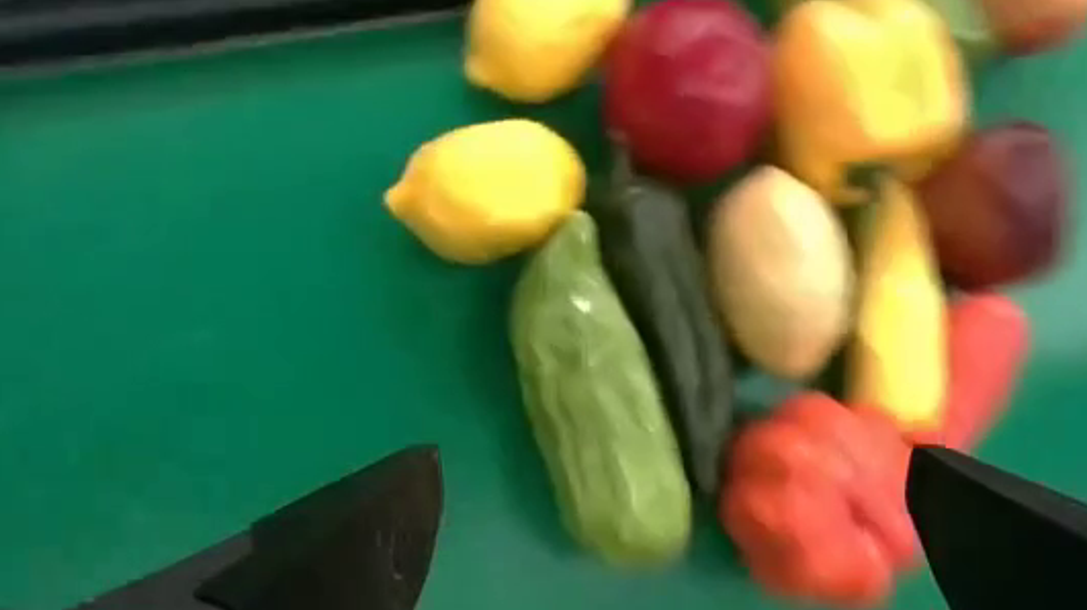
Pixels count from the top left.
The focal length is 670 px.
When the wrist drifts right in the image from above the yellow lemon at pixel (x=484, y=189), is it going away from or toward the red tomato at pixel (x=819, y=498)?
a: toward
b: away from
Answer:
a: toward
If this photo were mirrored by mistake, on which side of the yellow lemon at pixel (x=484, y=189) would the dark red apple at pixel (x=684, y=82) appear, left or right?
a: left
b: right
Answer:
a: left
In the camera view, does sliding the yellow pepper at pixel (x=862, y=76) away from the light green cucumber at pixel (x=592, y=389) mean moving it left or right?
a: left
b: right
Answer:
b: right
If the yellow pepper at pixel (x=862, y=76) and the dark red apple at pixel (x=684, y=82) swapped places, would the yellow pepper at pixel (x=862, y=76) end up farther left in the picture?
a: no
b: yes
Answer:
b: yes
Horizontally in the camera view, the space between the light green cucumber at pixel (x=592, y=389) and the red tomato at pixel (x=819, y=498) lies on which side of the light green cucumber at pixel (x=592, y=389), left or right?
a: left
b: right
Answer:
b: right
